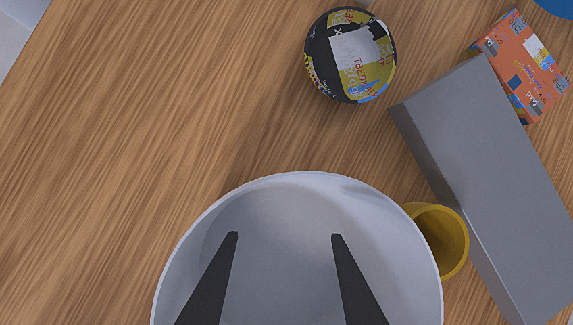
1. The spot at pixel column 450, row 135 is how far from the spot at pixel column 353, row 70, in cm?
9.0cm
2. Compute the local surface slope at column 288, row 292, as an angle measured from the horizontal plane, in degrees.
0 degrees
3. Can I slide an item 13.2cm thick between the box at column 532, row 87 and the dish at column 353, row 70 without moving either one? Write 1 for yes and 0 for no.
0
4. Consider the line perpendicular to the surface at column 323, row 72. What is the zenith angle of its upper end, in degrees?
0 degrees
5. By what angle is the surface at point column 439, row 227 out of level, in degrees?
83 degrees
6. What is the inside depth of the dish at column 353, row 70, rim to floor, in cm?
1.3cm
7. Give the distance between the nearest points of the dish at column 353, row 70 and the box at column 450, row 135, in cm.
1.5cm
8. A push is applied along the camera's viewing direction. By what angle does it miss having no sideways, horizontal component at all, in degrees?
10 degrees
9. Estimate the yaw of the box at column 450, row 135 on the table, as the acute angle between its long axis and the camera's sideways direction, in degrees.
59 degrees
